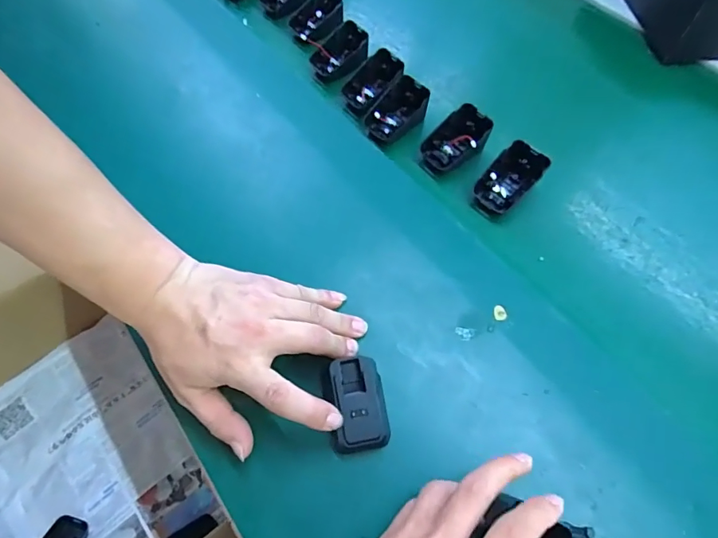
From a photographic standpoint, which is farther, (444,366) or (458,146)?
(458,146)

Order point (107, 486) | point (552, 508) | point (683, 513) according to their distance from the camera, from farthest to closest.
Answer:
point (107, 486)
point (683, 513)
point (552, 508)

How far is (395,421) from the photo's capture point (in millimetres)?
351

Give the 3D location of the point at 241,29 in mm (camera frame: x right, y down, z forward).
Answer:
(-154, -314, 602)

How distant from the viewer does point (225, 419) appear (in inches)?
12.79

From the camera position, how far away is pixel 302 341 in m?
0.330

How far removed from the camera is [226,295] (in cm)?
32.5

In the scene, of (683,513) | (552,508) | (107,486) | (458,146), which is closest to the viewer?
(552,508)

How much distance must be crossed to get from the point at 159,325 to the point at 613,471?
13.29 inches

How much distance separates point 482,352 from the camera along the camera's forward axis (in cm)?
37.7

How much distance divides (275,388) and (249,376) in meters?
0.021

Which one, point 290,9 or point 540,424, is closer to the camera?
point 540,424

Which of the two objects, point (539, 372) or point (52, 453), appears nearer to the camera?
point (539, 372)

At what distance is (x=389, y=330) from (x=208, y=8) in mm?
524

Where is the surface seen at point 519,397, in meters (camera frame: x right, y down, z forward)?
(0.122, 0.099, 0.360)

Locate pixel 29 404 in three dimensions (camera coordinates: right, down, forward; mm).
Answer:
(-445, 183, 609)

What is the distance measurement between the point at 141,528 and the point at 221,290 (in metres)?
0.393

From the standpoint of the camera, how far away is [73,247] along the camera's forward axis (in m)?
0.287

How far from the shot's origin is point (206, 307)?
1.043 ft

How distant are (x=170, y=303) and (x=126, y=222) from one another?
2.44 inches

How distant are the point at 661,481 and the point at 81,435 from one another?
2.063 feet

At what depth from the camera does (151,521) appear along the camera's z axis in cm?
54.1

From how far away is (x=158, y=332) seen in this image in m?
0.319
